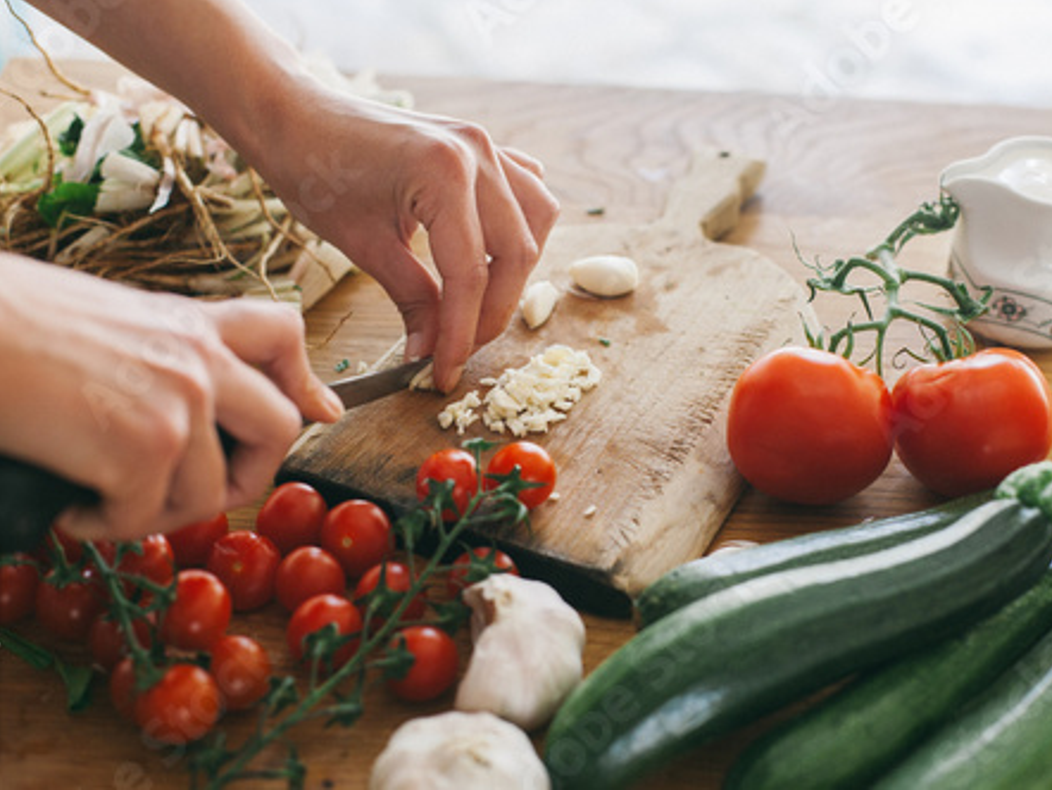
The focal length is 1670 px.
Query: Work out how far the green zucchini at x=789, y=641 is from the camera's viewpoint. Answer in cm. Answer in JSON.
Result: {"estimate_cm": 54.9}
